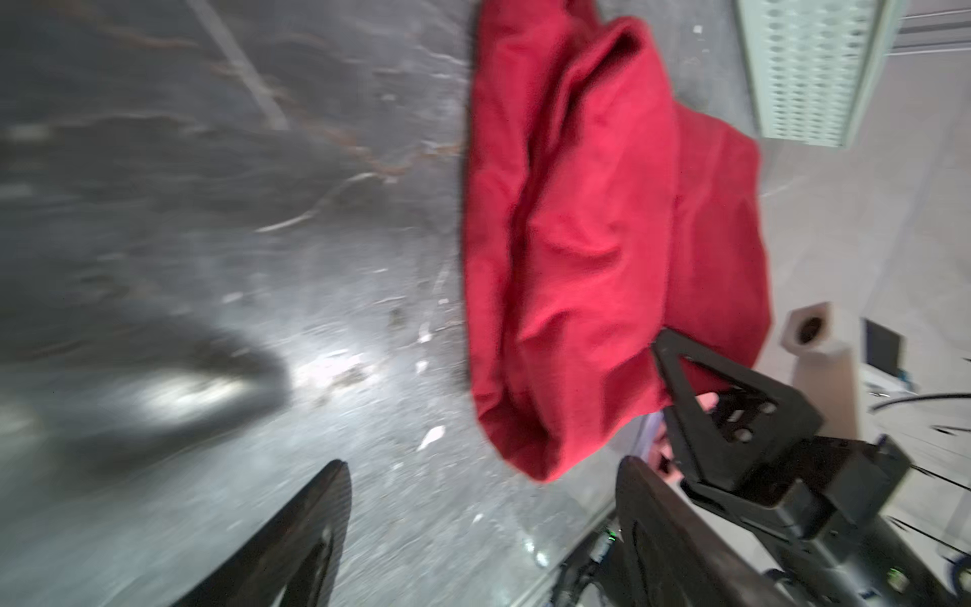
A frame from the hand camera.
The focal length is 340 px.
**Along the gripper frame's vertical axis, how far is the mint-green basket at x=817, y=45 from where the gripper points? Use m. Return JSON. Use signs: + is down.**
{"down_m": -0.127}

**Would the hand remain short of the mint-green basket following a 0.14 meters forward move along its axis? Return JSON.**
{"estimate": true}

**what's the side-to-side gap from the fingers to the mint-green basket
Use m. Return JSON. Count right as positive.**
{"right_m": 0.255}

